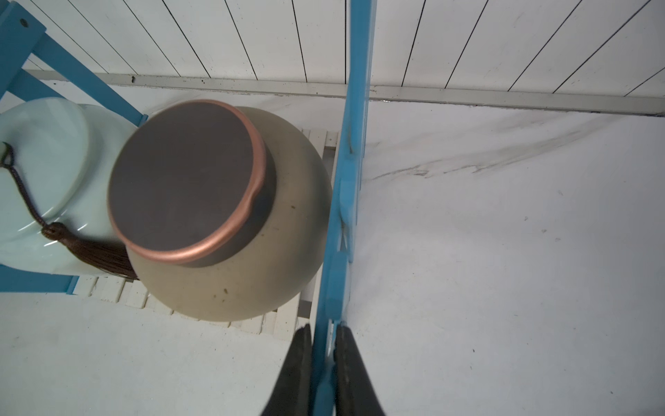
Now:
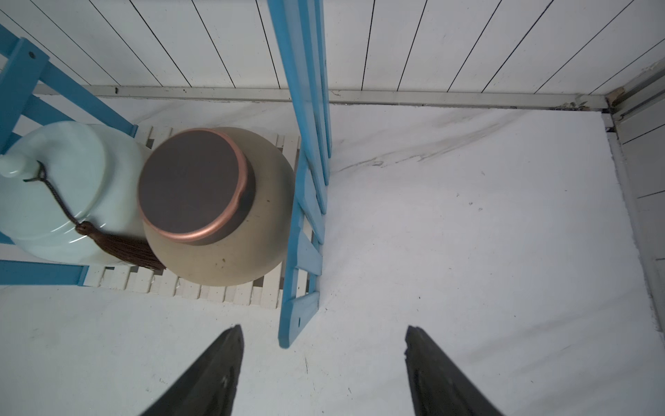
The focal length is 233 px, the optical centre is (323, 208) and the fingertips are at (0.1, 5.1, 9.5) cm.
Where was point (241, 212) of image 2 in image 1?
[253, 222]
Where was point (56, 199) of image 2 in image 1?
[21, 193]
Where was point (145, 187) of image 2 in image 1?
[119, 178]
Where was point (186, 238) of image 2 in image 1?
[171, 258]
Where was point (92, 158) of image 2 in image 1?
[76, 143]
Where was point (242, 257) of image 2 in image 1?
[252, 287]
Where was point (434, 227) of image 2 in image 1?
[494, 259]
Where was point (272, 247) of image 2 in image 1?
[295, 273]
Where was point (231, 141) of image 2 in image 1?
[246, 119]
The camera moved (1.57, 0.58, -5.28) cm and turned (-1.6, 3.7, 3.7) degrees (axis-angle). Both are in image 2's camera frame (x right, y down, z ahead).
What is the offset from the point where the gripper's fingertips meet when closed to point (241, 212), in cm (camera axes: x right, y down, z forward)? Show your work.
Match in image 1: (253, 222)
Lens distortion: small
With the camera's turn undone = (253, 222) rotated by (1.6, -3.7, -3.7) degrees = (237, 221)
Disparity in y = 221 - 212 = 9 px, too small to triangulate
Depth by eye: about 15.4 cm
Right of the camera = (x - centre x) * depth / focal length = (241 - 323) * 15.4 / 233 = -5.4 cm
Down from the camera = (y - centre y) * depth / focal length = (212 - 208) * 15.4 / 233 = 0.3 cm
From the fingertips = (right, down, depth) - fingertips = (-5.4, 0.3, 15.4) - (0.1, 5.1, 9.5) = (-5.5, -4.8, 5.9) cm
Would the fingertips close on that exact spot? no
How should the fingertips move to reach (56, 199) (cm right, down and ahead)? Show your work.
Match in image 1: (21, 193)
Lens distortion: small
With the camera's turn undone = (21, 193) rotated by (1.6, -3.7, -3.7) degrees = (-24, 207)
Disparity in x = -24 - 56 = -80 px
Pixels from centre = -24 - 323 = -347 px
Depth = (focal length * move right - pixels from centre * move ahead) / disparity = (233 * 1.57 - (-347) * (-5.28)) / (-80) = (365.81 - 1832.16) / (-80) = -1466.35 / (-80) = 18.3 cm
Right of the camera: about -21.1 cm
Down from the camera: about -0.6 cm
From the fingertips = (right, down, depth) - fingertips = (-21.1, -0.6, 18.3) - (0.1, 5.1, 9.5) = (-21.2, -5.7, 8.8) cm
Would the fingertips close on that exact spot? no
